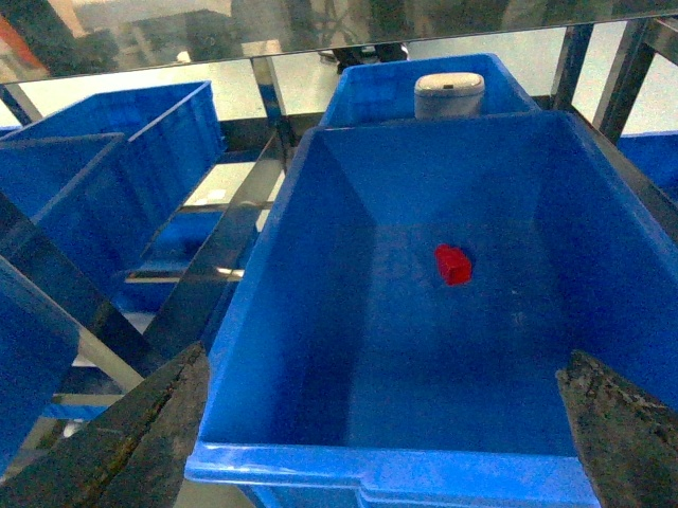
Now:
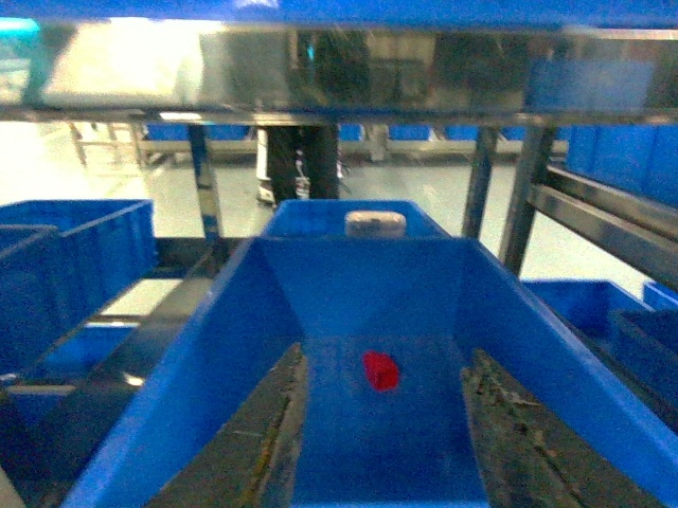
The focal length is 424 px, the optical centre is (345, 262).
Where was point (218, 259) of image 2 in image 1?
[284, 141]
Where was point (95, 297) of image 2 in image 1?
[175, 193]
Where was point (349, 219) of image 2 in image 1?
[419, 88]
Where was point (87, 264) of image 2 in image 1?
[161, 162]
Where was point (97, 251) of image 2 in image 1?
[168, 147]
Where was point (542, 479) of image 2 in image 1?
on the gripper
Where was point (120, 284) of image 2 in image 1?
[195, 175]
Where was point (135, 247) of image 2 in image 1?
[201, 135]
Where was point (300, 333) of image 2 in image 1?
[371, 223]
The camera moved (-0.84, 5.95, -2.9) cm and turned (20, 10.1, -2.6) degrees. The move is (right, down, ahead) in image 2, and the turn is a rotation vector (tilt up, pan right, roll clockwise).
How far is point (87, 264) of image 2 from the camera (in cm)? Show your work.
Same point in image 1: (161, 162)
Lens distortion: small
Without the rotation = (161, 162) rotated by (-20, -10.1, 2.6) degrees = (71, 299)
Parallax in y = 299 − 264 = 35 px
Pixels from centre = 299 − 262 = 37 px
Depth = (focal length × move down − pixels from centre × move ahead) / parallax = (424 × 5.95 − 37 × (-2.9)) / 35 = (2522.8 − (-107.3)) / 35 = 2630.1 / 35 = 75.1 cm
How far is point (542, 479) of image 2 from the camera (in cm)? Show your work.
Same point in image 1: it moves with the camera, so can't triangulate
Depth by eye ≈ 6.8 cm
